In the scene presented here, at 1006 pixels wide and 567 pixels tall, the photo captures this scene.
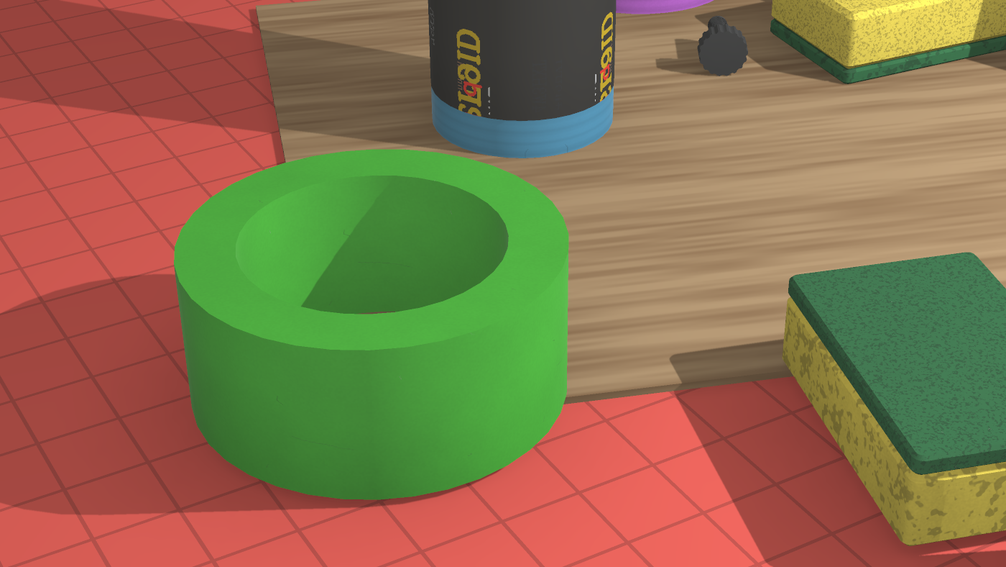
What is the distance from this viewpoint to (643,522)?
46.6 cm

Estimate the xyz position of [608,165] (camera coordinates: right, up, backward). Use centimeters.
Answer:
(3.8, 4.2, -63.0)

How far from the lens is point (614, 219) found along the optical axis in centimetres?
59.7

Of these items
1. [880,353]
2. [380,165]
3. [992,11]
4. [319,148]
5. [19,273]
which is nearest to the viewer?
[880,353]

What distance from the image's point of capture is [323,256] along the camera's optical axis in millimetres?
534

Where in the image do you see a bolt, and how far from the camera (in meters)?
[722, 47], 0.686 meters

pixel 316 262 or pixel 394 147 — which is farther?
pixel 394 147

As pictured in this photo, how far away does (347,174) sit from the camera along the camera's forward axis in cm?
52.5

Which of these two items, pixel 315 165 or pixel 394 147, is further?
pixel 394 147

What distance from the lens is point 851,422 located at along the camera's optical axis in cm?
47.4

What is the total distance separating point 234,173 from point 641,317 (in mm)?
172

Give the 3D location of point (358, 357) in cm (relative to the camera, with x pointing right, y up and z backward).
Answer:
(-3.7, -1.9, -44.7)

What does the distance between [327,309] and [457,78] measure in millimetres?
124

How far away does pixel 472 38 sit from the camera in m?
0.616

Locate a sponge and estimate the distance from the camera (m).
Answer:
[910,386], 0.462 m

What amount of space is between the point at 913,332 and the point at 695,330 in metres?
0.077

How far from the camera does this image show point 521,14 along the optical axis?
60.6cm

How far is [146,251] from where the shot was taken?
58.7 cm

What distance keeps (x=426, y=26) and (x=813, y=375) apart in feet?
0.975
